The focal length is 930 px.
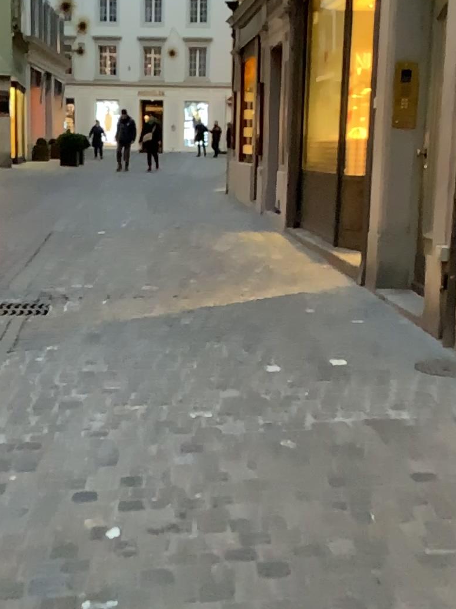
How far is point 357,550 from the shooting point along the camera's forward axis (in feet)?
9.32

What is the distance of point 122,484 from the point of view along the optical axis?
132 inches

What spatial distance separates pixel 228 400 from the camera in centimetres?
438

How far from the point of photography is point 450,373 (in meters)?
4.88

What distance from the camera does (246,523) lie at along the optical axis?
119 inches

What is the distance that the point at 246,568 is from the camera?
107 inches

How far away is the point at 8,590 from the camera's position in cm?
257

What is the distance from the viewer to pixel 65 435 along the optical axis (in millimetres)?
3849

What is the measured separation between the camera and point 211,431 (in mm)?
3942
